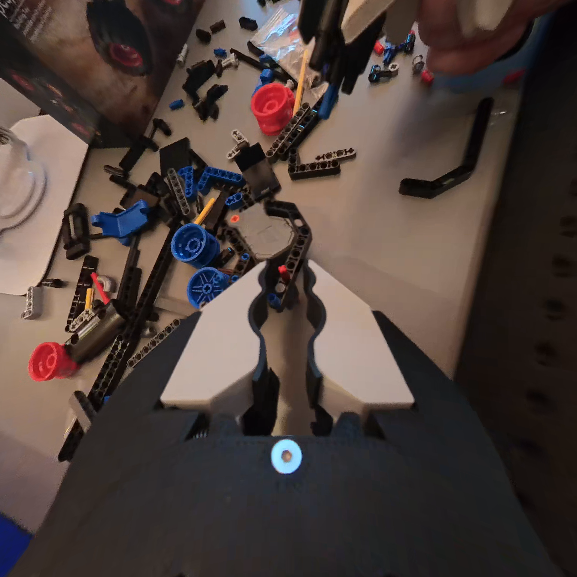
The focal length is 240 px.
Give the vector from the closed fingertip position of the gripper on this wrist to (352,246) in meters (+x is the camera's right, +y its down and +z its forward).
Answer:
(0.045, -0.014, 0.018)

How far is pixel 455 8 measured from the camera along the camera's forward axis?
0.12 metres

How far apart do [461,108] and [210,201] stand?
0.20 metres

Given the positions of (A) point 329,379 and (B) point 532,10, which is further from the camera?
(B) point 532,10

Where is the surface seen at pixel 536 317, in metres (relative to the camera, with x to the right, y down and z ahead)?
(0.120, 0.014, 0.117)

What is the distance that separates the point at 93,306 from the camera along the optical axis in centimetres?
21.5

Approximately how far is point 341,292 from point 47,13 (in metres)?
0.29

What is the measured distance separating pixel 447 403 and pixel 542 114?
18.2 cm

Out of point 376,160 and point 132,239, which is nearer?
point 376,160

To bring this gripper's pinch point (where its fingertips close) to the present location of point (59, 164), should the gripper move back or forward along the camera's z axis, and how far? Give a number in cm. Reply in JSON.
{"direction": "forward", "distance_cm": 12.7}

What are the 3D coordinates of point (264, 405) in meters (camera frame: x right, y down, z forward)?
(-0.016, 0.078, 0.160)

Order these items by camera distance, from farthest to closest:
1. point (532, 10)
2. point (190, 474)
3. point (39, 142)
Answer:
point (39, 142), point (532, 10), point (190, 474)

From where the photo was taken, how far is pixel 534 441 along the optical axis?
0.11m

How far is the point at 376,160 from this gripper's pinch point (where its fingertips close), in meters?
0.11

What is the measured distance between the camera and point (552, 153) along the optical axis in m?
0.13

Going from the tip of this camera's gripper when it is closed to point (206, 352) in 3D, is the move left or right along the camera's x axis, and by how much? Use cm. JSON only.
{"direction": "left", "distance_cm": 2.6}

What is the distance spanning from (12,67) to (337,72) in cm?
27.4

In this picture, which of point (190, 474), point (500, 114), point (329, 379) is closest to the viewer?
point (190, 474)

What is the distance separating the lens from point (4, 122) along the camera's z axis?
0.34m

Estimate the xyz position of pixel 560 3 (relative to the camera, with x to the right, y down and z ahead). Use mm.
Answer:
(144, -151, 128)

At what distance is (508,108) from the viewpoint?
0.16 m

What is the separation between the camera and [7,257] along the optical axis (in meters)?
0.27

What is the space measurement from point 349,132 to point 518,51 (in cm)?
11.7

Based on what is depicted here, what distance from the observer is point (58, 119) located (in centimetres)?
24.0

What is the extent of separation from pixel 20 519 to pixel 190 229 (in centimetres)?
26.8

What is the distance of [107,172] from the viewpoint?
9.78 inches

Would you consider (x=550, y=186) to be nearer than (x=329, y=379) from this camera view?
No
